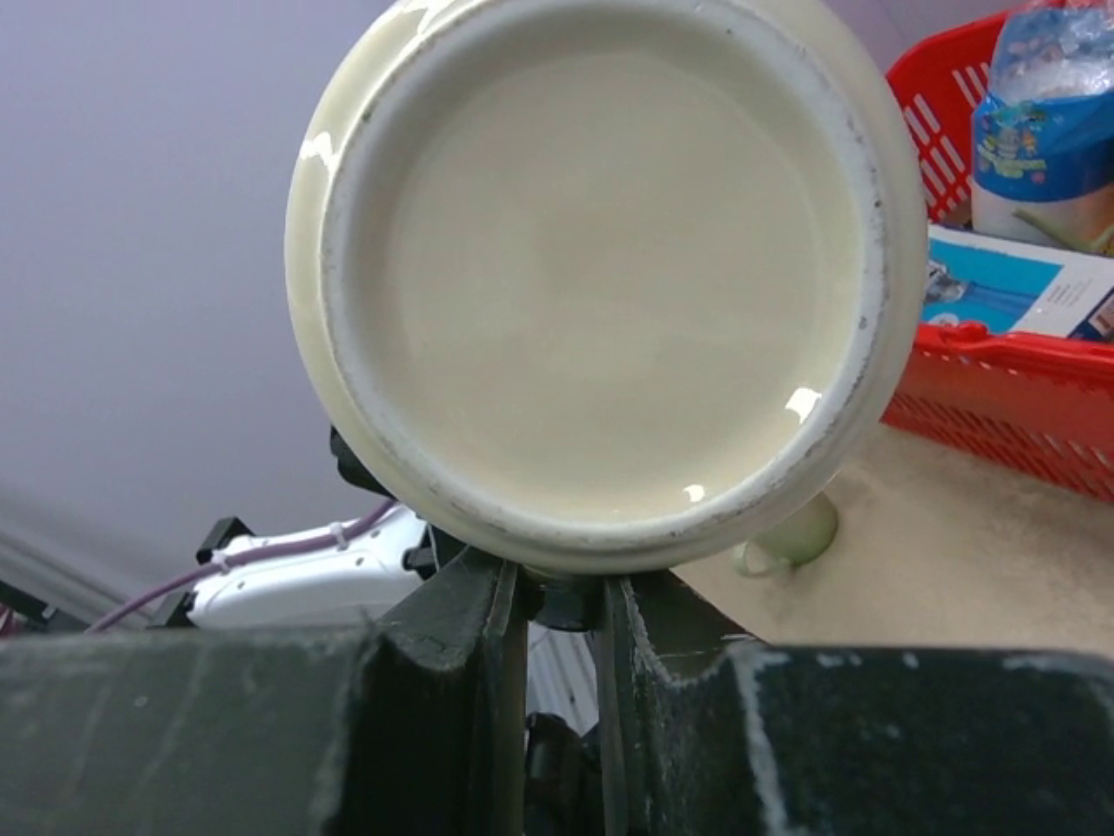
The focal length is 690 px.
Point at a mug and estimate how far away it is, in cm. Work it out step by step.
Position in the image: (604, 242)
Edges: (288, 286), (921, 286)
Span in the image = 921 − 288 = 633 px
True span ≈ 8.0 cm
Depth = focal length × true span / span in the image = 690 × 8.0 / 633 = 8.7 cm
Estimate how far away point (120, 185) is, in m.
0.629
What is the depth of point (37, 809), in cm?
2.9
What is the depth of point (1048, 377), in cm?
34.3
